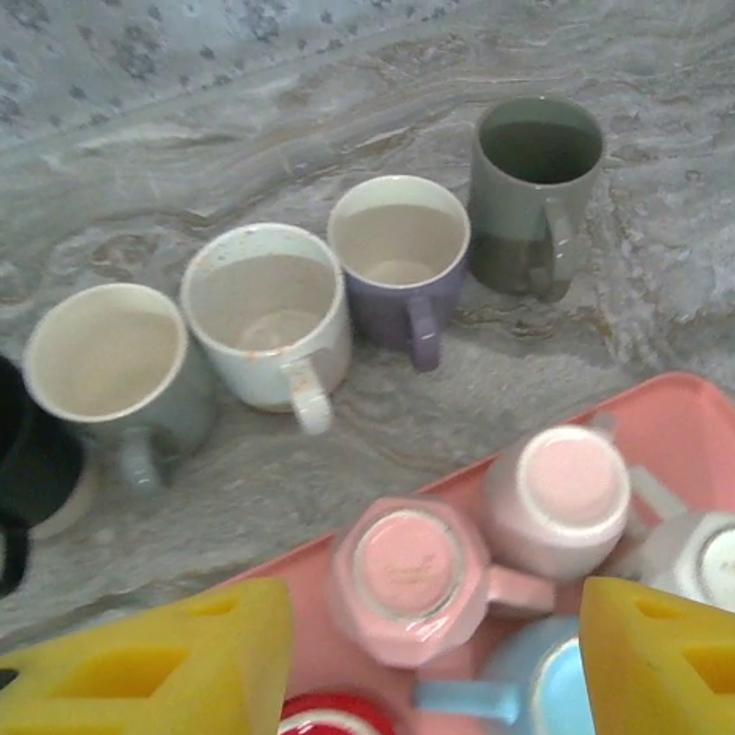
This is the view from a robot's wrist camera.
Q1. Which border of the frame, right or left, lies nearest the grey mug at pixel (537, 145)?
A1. right

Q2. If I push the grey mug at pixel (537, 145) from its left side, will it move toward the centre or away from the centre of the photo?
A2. away from the centre

